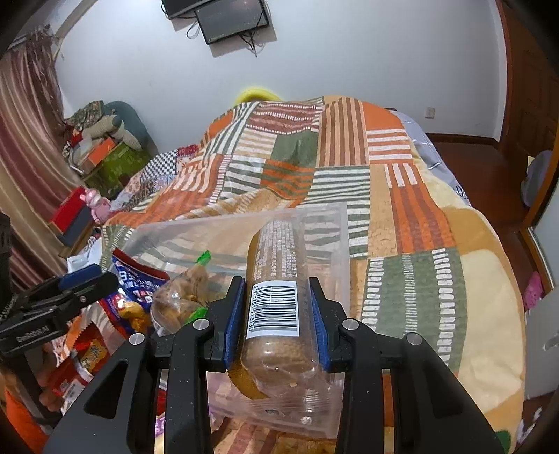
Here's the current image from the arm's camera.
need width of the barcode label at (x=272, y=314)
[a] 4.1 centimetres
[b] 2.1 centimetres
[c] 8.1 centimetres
b

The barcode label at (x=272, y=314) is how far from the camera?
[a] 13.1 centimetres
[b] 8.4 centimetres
b

